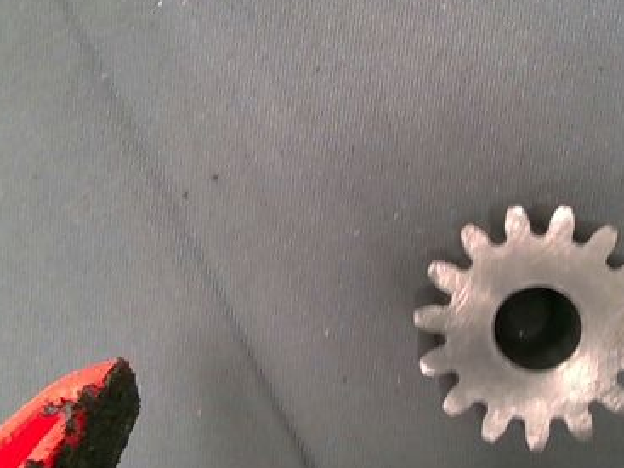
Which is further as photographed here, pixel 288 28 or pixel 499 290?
pixel 288 28

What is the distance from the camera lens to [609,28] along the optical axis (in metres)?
0.121

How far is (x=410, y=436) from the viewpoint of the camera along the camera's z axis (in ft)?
0.434

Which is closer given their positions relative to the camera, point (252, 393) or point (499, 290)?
point (499, 290)

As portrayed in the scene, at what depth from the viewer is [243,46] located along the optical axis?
0.132 m

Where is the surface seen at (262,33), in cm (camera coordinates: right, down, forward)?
(-0.9, -3.9, 13.1)

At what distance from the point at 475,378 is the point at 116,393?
55 millimetres

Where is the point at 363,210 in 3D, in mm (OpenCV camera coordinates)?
(10, -5, 131)

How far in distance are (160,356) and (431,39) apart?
83mm

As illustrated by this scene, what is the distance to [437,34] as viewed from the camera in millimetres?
126

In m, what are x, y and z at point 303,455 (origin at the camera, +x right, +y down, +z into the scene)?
(-0.002, 0.045, 0.136)

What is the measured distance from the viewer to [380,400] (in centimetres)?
13.3

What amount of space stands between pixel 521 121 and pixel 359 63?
0.033 m

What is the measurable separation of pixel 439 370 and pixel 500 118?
51mm

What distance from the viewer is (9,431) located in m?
0.081

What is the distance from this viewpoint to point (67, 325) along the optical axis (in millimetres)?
141

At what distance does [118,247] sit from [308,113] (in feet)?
0.153

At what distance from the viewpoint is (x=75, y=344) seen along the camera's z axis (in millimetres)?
141

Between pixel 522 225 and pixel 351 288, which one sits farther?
pixel 351 288

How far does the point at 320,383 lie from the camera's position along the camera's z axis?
0.441ft

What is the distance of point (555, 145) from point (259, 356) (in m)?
0.072
